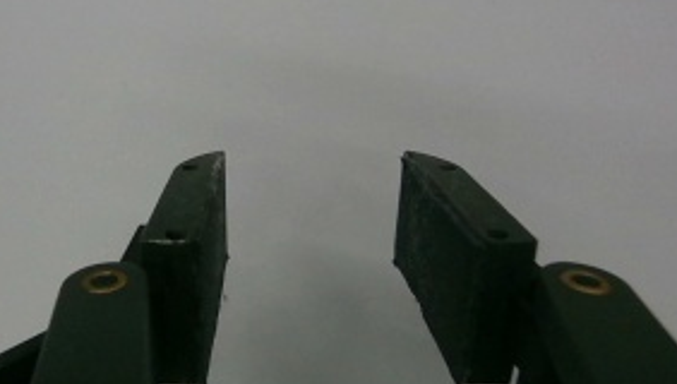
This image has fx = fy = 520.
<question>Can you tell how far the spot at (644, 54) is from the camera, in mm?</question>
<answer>182 mm</answer>
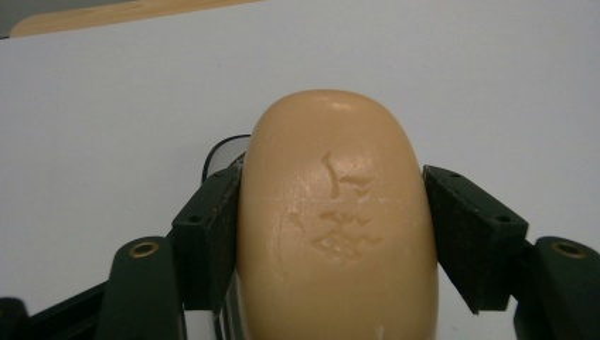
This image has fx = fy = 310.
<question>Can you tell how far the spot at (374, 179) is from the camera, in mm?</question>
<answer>83 mm</answer>
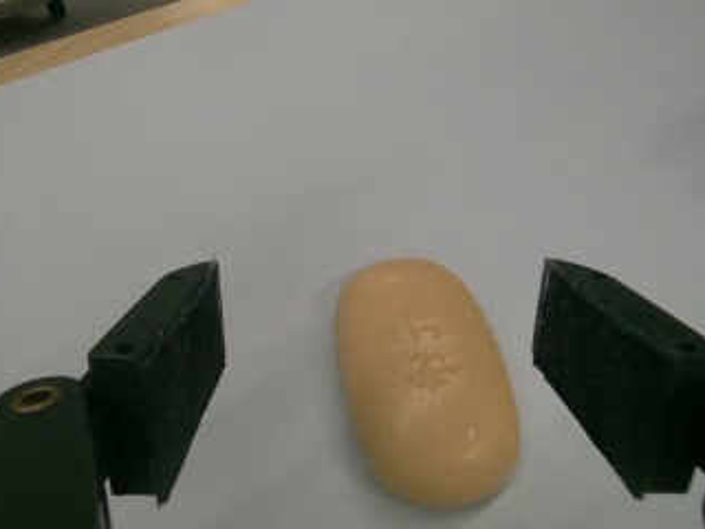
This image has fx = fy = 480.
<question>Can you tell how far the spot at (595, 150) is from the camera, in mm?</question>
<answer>260 mm</answer>
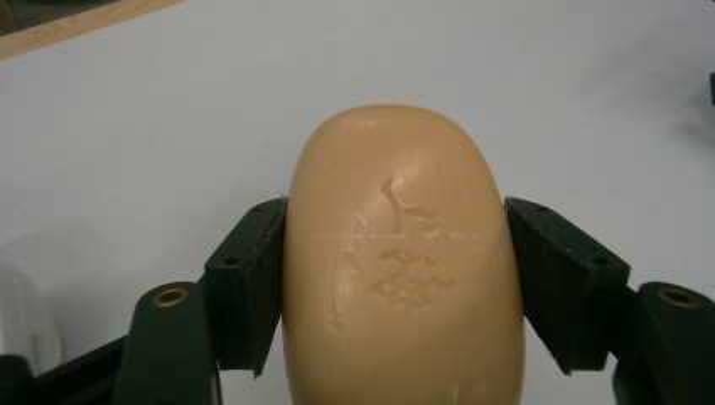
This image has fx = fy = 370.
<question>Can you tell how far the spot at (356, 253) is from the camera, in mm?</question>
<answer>78 mm</answer>
